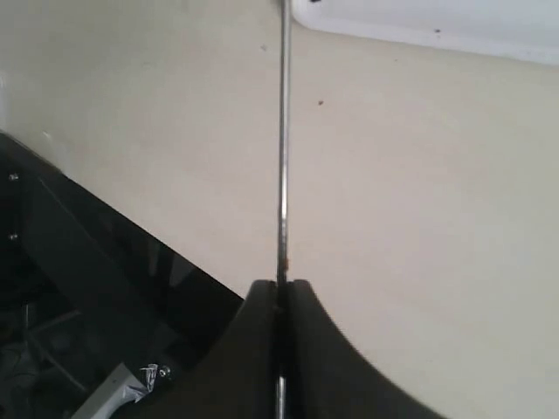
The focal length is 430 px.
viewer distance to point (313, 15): 25.2 centimeters
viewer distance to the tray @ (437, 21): 21.9 centimeters
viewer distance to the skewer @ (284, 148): 28.6 centimeters
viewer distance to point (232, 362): 7.6 centimeters
